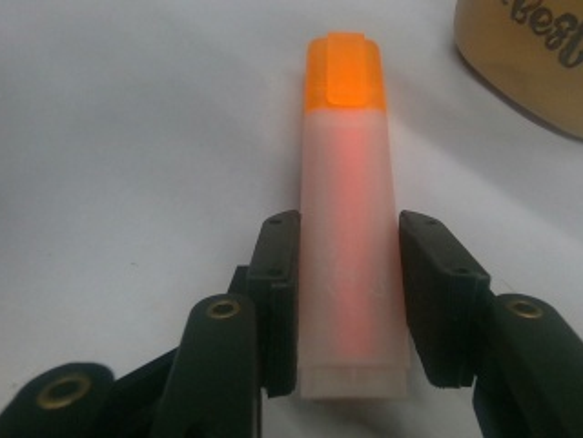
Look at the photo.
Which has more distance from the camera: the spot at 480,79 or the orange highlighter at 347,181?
spot at 480,79

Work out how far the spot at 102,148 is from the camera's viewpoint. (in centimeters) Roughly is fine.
14

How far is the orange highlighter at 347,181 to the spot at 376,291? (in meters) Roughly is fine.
0.03

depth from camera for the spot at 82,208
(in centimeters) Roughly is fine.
12

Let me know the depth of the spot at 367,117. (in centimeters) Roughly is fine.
10

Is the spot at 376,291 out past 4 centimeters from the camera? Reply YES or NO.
YES

